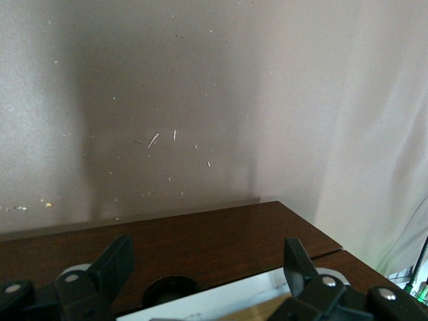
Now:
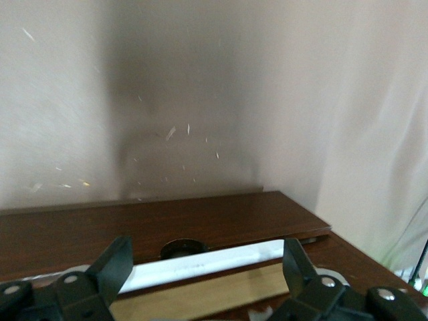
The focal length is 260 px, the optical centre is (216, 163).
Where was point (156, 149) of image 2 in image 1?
[135, 159]
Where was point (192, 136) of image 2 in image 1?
[179, 142]
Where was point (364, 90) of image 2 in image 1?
[369, 87]
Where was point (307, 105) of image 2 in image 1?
[309, 104]
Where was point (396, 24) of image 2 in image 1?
[406, 13]
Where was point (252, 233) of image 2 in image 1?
[253, 261]
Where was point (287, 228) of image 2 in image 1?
hidden
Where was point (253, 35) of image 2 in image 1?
[251, 21]
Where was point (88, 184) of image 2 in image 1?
[50, 204]
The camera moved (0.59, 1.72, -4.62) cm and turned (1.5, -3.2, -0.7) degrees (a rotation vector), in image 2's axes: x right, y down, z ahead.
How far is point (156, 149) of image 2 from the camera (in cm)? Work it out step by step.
Match in image 1: (135, 159)
Lens distortion: small
Without the rotation = (135, 159) rotated by (-1.5, 3.2, 0.7) degrees = (151, 165)
Disparity in y = 165 - 149 = 16 px
Pixels from centre = 165 - 163 = 2 px
Depth = (focal length * move down - pixels from centre * move ahead) / disparity = (260 * 1.72 - 2 * (-4.62)) / 16 = (447.2 - (-9.24)) / 16 = 456.44 / 16 = 28.5 cm
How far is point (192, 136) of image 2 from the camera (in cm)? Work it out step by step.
Match in image 1: (179, 142)
Lens distortion: small
Without the rotation = (179, 142) rotated by (-1.5, 3.2, 0.7) degrees = (194, 149)
Disparity in y = 149 - 136 = 13 px
Pixels from centre = 149 - 163 = -14 px
Depth = (focal length * move down - pixels from centre * move ahead) / disparity = (260 * 1.72 - (-14) * (-4.62)) / 13 = (447.2 - 64.68) / 13 = 382.52 / 13 = 29.4 cm
